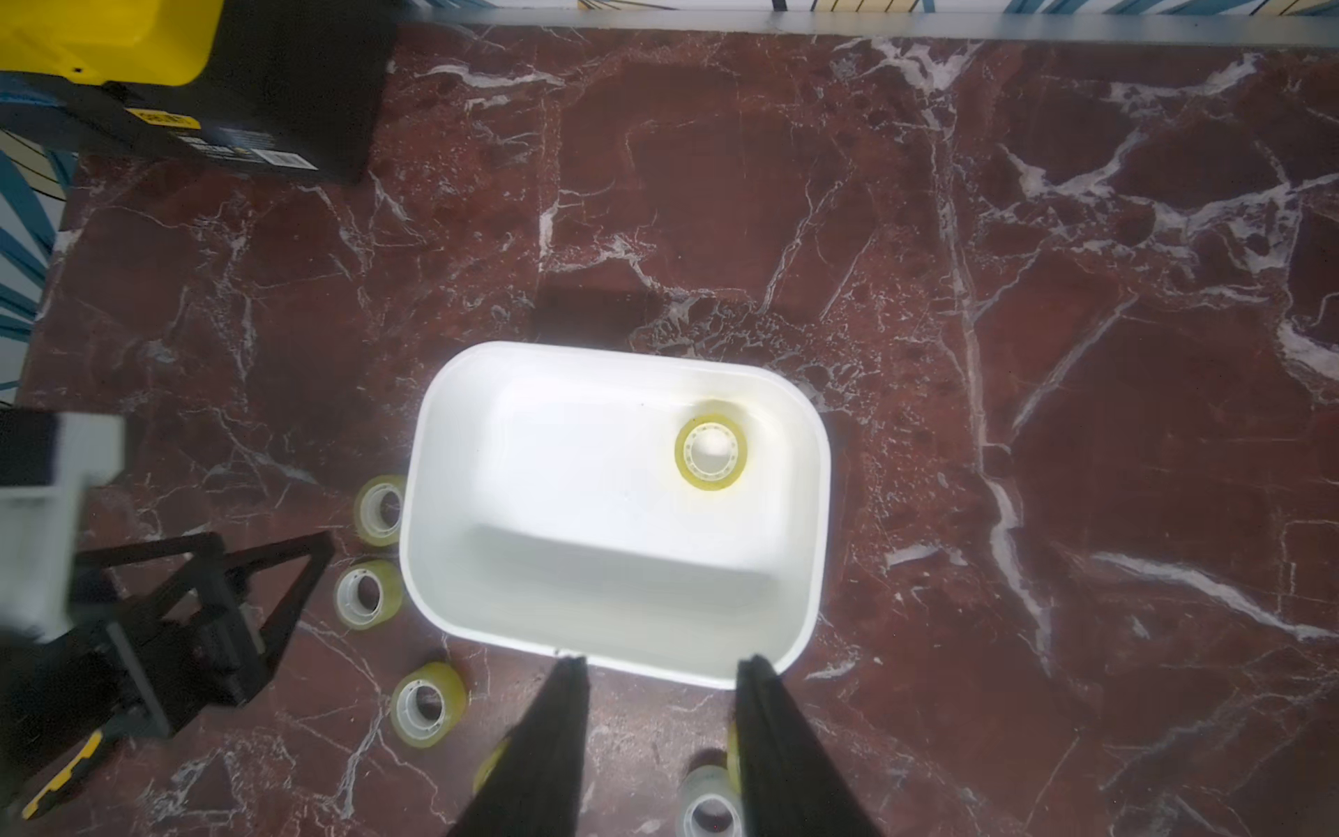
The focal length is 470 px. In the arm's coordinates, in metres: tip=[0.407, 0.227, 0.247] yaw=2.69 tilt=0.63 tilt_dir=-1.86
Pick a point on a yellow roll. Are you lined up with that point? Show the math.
Yellow roll: pixel (420, 730)
Spot straight below the gripper: (699, 550)
Error right in the image ≈ -0.191 m
Error up in the image ≈ -0.116 m
Image right, in the arm's axes = (cos(yaw), sin(yaw)) = (cos(2.69), sin(2.69)) = (-0.900, 0.436)
Image up, in the arm's axes = (-sin(yaw), cos(yaw)) = (-0.436, -0.900)
Move = error right × image right + error up × image up = -0.191 × (-0.900, 0.436) + (-0.116) × (-0.436, -0.900) = (0.222, 0.021) m
Target = tip + move = (0.407, 0.227) + (0.222, 0.021) = (0.629, 0.248) m
Length of the move = √(0.222² + 0.021²) = 0.223 m
Lined up (within 0.02 m)? 0.223 ≥ 0.02, so no
